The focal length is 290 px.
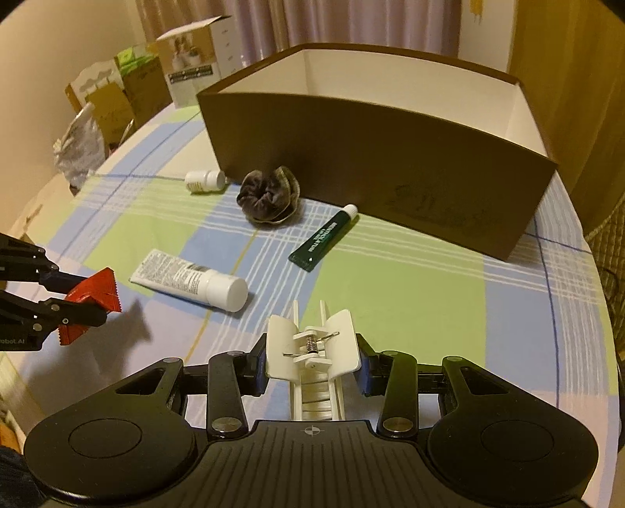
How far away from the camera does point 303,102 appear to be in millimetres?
210

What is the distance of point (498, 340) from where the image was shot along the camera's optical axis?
191mm

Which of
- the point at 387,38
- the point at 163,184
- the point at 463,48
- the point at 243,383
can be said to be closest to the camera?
the point at 243,383

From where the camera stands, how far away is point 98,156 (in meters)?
0.901

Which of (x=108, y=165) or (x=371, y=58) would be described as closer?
(x=371, y=58)

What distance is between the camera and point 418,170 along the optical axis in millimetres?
213

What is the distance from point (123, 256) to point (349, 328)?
28.7cm

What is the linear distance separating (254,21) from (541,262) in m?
1.570

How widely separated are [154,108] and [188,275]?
122.3cm

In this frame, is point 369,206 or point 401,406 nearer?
point 401,406

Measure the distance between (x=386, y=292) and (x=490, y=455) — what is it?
0.623 feet

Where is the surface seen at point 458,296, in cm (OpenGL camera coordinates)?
(12.0, -2.1, -21.9)

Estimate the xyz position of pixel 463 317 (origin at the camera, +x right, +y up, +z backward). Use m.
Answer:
(0.119, -0.037, -0.207)

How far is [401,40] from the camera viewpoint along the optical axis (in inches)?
40.33

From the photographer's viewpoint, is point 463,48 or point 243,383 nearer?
point 243,383

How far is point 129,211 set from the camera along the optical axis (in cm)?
33.6

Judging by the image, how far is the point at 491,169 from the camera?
0.578 feet

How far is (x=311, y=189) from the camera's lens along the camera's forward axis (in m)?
0.290

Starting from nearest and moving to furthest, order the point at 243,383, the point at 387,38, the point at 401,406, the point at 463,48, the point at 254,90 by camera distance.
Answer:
1. the point at 401,406
2. the point at 243,383
3. the point at 254,90
4. the point at 463,48
5. the point at 387,38

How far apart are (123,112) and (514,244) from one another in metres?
1.346

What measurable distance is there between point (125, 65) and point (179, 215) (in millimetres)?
1309

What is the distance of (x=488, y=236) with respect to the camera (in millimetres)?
223

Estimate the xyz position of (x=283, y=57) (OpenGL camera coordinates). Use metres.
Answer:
(-0.043, 0.310, -0.343)
